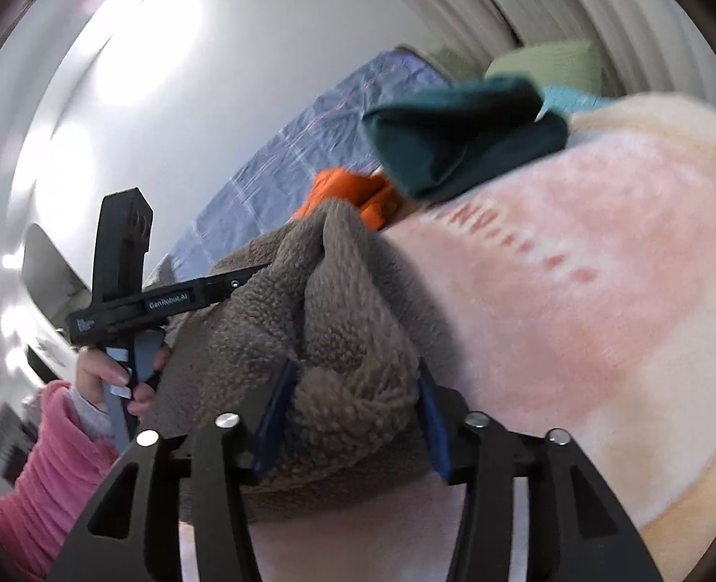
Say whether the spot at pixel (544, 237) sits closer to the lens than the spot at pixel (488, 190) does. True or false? True.
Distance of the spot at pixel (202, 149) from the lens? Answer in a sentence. The scene depth at the spot at pixel (202, 149) is 1.165 metres.
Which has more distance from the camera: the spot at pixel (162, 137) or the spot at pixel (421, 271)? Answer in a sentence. Of the spot at pixel (421, 271) and the spot at pixel (162, 137), the one with the larger depth is the spot at pixel (162, 137).
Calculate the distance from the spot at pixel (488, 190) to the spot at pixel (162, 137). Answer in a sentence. The spot at pixel (488, 190) and the spot at pixel (162, 137) are 1.618 metres apart.
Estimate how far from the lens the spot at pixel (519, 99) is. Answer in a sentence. The photo places the spot at pixel (519, 99) at a depth of 0.215 metres.
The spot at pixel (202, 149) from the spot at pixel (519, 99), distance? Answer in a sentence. The spot at pixel (519, 99) lies at a distance from the spot at pixel (202, 149) of about 1.433 metres.
